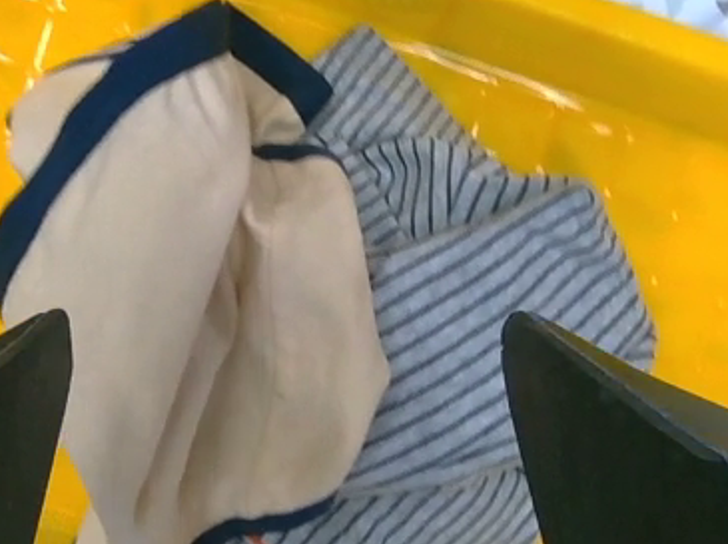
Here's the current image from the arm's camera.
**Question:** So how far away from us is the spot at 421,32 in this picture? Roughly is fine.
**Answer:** 28 centimetres

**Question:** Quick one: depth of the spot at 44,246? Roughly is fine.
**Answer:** 20 centimetres

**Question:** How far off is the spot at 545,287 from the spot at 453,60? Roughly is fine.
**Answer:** 10 centimetres

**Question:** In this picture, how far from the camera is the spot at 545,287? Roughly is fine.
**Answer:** 24 centimetres

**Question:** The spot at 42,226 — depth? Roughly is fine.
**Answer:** 20 centimetres

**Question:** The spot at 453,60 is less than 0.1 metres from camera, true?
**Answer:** no

